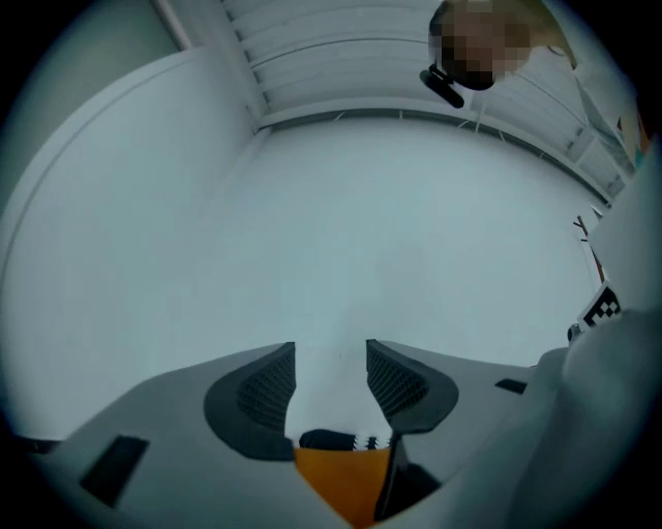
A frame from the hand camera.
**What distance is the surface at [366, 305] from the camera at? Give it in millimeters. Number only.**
546

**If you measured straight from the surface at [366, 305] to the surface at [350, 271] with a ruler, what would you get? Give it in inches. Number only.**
5.8

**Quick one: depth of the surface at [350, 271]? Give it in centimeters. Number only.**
60.7

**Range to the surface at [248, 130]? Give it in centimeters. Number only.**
118.0

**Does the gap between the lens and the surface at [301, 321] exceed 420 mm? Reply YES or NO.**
YES.

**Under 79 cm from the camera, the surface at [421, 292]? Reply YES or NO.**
YES.

